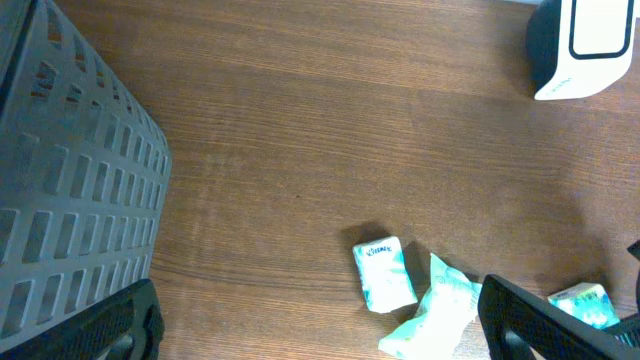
To grasp the soft teal-and-white tissue pack at (387, 290), what opening width is needed (inches)? Digits only. -> 1.9
Is the grey perforated plastic bin at (85, 155) or the soft teal-and-white tissue pack at (387, 290) the nearer one? -> grey perforated plastic bin
Length of the soft teal-and-white tissue pack at (387, 290) (longest side) (inches)? Digits only. -> 3.0
